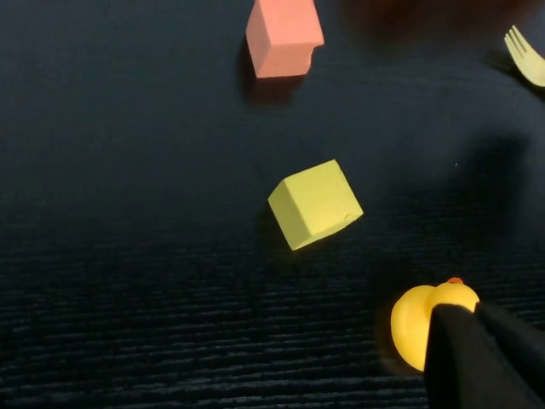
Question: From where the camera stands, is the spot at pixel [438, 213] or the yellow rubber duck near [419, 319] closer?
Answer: yellow rubber duck near [419, 319]

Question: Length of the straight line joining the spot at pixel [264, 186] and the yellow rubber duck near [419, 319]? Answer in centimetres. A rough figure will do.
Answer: 12

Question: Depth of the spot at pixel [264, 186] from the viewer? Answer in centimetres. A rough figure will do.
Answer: 33

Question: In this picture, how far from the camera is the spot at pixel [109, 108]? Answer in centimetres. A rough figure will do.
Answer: 32

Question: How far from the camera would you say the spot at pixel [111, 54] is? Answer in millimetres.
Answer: 331

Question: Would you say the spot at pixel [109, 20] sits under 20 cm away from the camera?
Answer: No.

